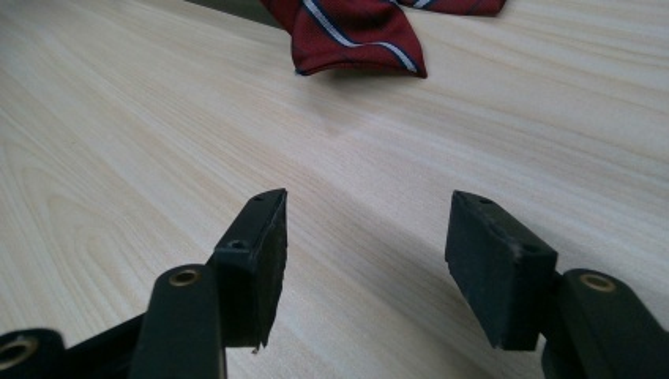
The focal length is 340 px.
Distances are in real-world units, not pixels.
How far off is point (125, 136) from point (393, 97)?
6.35 inches

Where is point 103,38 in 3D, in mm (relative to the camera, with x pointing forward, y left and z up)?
(259, 175, 116)

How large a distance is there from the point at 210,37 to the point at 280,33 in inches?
2.05

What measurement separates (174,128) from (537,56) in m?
0.19

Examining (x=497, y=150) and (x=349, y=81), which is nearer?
(x=497, y=150)

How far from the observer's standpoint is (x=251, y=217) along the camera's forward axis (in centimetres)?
8.4

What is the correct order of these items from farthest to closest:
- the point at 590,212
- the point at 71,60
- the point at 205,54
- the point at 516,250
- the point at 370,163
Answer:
the point at 71,60 → the point at 205,54 → the point at 370,163 → the point at 590,212 → the point at 516,250

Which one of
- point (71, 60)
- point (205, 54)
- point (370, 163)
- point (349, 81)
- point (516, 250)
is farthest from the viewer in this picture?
point (71, 60)

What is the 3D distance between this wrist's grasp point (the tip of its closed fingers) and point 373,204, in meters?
0.03

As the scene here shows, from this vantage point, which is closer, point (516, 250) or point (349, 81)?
point (516, 250)

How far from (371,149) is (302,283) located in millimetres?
64

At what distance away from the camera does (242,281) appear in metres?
0.07

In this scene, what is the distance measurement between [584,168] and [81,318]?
0.23m

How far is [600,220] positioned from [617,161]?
0.02 metres

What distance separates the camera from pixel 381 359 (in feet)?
0.39

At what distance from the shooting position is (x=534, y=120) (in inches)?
5.28

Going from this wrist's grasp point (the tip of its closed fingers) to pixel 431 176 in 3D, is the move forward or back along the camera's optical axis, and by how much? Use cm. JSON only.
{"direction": "forward", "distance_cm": 2.6}

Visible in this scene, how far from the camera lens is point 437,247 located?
0.416ft

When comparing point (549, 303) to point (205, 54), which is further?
point (205, 54)

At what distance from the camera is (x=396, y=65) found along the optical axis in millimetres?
152

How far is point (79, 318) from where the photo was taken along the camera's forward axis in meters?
0.16

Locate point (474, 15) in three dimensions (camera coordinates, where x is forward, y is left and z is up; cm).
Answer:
(16.3, -6.8, 8.4)

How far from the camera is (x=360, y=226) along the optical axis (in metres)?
0.14

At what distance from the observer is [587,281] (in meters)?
0.07

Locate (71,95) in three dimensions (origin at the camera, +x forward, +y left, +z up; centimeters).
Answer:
(24.1, 18.6, 6.8)

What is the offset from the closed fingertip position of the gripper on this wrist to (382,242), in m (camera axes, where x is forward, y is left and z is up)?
(0.021, -0.010, -0.012)

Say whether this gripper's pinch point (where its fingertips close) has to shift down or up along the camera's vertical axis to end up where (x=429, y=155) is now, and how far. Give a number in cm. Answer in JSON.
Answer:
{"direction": "up", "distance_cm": 2.3}
